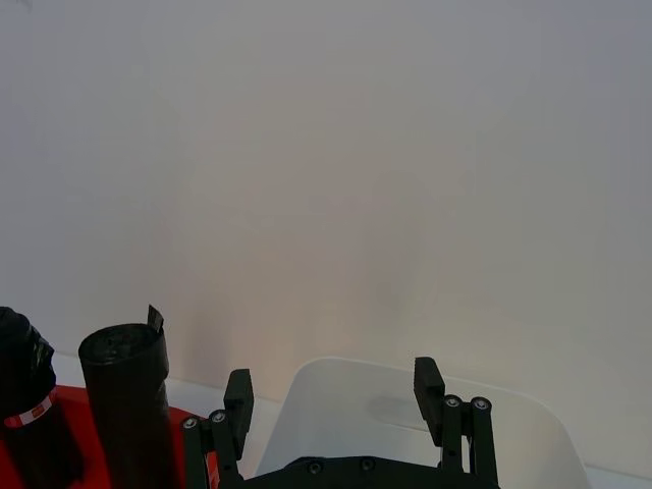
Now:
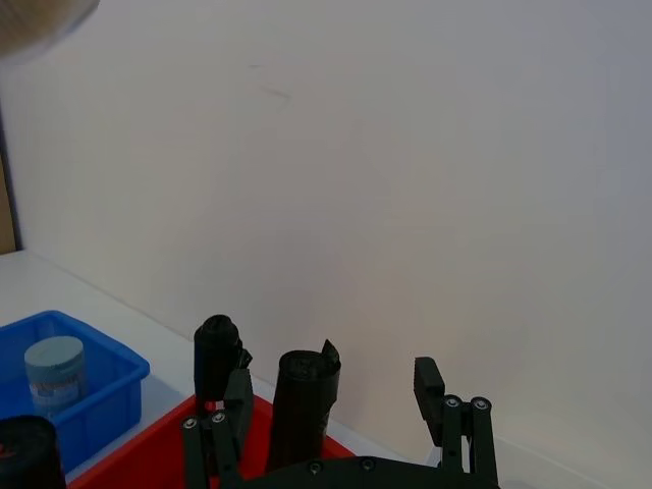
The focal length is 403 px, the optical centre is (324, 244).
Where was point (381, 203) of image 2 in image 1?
[187, 132]
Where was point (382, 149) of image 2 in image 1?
[172, 63]
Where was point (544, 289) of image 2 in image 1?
[376, 200]
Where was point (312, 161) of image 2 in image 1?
[91, 91]
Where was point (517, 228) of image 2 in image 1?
[337, 138]
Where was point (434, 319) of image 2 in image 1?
[276, 255]
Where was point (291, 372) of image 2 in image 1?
[95, 357]
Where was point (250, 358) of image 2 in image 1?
[50, 351]
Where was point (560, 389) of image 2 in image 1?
[408, 298]
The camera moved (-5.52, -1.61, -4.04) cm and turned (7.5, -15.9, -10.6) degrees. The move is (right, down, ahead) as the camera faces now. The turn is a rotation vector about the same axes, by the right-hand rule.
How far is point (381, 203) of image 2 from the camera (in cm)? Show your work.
In image 1: (187, 132)
Lens distortion: small
With the camera's turn undone = (187, 132) rotated by (-7.5, 15.9, 10.6) degrees = (322, 179)
Shift in x = 322 − 381 = -59 px
Pixels from centre = 322 − 324 = -2 px
Depth = (focal length × move right − pixels from centre × move ahead) ÷ shift = (403 × (-5.52) − (-2) × (-4.04)) ÷ (-59) = (-2224.56 − 8.08) ÷ (-59) = -2232.64 ÷ (-59) = 37.8 cm
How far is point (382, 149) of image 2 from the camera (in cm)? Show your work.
In image 1: (172, 63)
Lens distortion: small
With the camera's turn undone = (172, 63) rotated by (-7.5, 15.9, 10.6) degrees = (321, 118)
Shift in x = 321 − 382 = -61 px
Pixels from centre = 321 − 324 = -3 px
Depth = (focal length × move right − pixels from centre × move ahead) ÷ shift = (403 × (-5.52) − (-3) × (-4.04)) ÷ (-61) = (-2224.56 − 12.12) ÷ (-61) = -2236.68 ÷ (-61) = 36.7 cm
